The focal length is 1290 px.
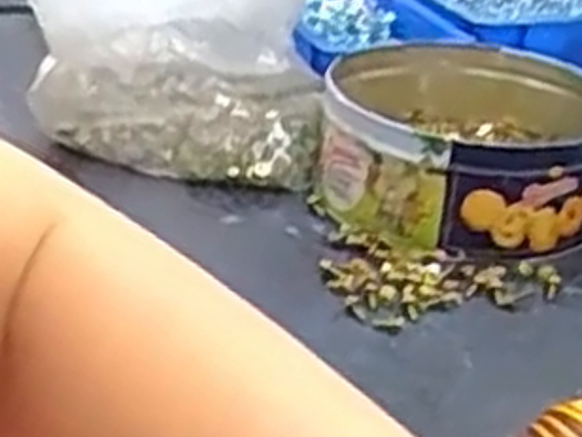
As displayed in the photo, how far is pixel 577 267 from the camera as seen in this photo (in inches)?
23.53

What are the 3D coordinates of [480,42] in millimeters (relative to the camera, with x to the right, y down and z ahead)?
(107, -99, 729)

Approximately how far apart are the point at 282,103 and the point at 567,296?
195 mm

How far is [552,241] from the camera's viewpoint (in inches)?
24.29

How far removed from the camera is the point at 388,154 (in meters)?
0.602

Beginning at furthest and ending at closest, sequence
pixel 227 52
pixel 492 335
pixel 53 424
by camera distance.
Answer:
pixel 227 52
pixel 492 335
pixel 53 424

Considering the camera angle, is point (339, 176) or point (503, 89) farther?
point (503, 89)

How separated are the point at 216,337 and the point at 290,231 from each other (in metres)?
0.321

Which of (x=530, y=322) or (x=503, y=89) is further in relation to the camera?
(x=503, y=89)

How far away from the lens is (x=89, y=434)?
0.310 metres

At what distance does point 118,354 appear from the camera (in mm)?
308

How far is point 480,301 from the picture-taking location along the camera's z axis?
57.1cm

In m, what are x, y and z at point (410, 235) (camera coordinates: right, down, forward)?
(0.057, 0.008, 0.607)

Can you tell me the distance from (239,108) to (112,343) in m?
0.381

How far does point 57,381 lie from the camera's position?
12.36 inches

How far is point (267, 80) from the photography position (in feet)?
2.249

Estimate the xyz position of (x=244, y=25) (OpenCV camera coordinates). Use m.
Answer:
(-0.023, -0.098, 0.668)

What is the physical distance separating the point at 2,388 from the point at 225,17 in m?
0.372

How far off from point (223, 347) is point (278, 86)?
384 millimetres

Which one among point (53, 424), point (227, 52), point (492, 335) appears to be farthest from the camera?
point (227, 52)

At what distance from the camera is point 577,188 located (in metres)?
0.600

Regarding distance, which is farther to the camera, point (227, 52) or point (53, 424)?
point (227, 52)

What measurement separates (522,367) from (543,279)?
2.67 inches
